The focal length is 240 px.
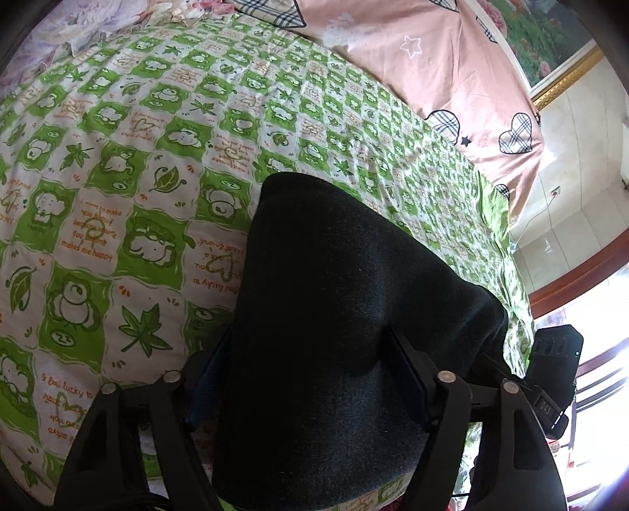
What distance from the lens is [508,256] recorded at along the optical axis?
2.069 feet

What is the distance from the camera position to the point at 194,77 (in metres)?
0.175

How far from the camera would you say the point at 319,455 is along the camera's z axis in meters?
0.072

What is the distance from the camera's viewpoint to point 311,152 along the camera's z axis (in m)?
0.229

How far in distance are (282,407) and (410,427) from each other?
0.073 meters

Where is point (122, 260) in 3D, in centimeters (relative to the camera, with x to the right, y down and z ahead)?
(-9.4, -0.2, 9.5)

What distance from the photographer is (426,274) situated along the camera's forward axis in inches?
5.69

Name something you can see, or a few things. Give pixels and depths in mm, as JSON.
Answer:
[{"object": "bed", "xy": [118, 236], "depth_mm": 98}, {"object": "folded pants", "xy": [338, 334], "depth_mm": 95}]

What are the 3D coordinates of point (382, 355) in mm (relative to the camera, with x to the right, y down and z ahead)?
(34, 43, 105)

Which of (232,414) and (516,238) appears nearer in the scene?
(232,414)

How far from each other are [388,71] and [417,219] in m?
0.365

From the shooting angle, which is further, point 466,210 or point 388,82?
point 466,210

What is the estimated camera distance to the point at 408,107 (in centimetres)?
45.9

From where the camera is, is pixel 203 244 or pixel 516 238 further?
pixel 516 238

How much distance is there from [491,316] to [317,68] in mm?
435

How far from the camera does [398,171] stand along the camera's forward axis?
343 millimetres

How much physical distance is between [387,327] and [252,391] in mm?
69

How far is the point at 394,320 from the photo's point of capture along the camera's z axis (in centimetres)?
12.1
